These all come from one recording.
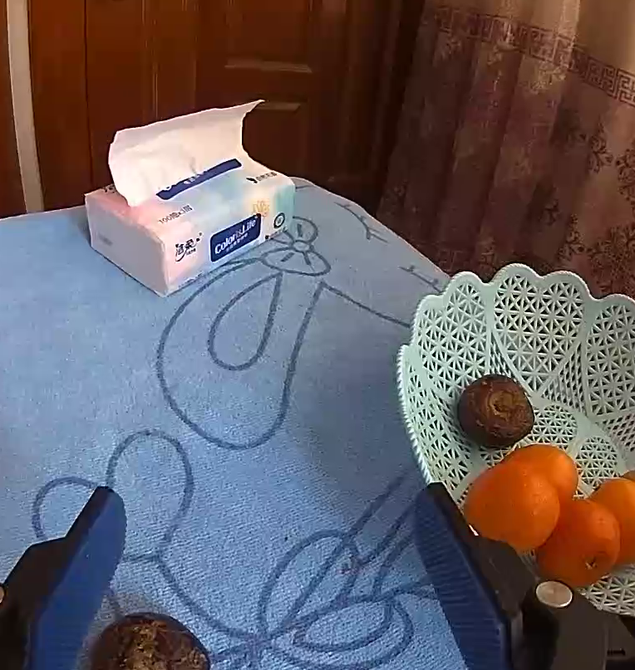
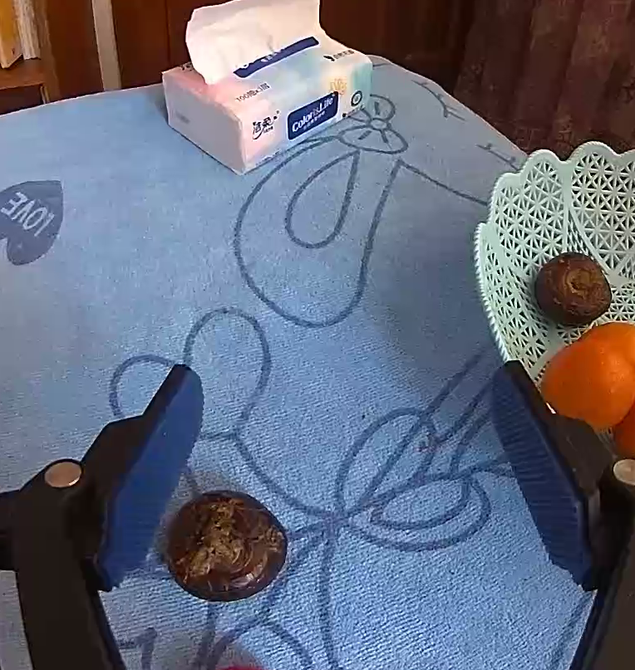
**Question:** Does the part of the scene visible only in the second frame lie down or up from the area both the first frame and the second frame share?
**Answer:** down

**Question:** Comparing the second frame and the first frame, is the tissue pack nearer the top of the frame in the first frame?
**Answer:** no

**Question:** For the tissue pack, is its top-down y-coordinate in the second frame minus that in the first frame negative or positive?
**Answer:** negative

